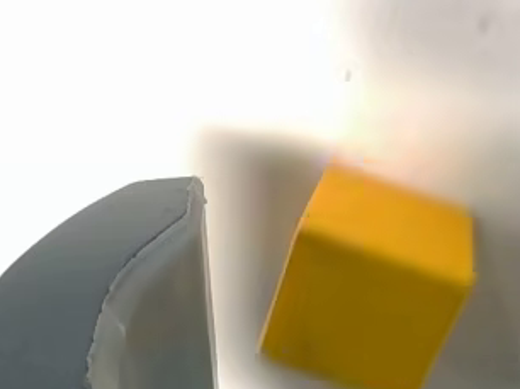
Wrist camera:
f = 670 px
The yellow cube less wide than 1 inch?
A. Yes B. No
B
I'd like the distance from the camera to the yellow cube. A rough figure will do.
6 inches
